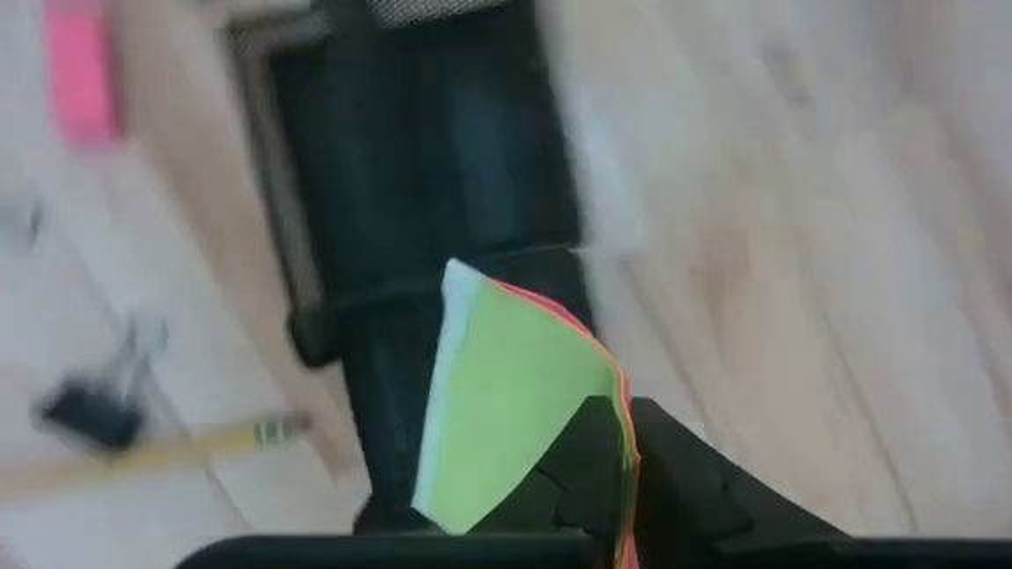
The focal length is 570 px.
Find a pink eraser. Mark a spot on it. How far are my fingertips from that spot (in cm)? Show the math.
Where the fingertips would meet: pixel (620, 417), depth ≈ 10.9 cm
Pink eraser: pixel (80, 51), depth ≈ 21.7 cm
Forward = object depth - fingertip depth = 21.7 - 10.9 = 10.8 cm
Right of the fingertips ≈ -19.7 cm
Down from the fingertips ≈ -12.2 cm
Distance = √(forward² + right² + down²) = √(10.8² + (-19.7)² + (-12.2)²) = 25.6 cm
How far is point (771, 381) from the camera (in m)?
0.25
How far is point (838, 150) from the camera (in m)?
0.24
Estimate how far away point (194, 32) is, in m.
0.22
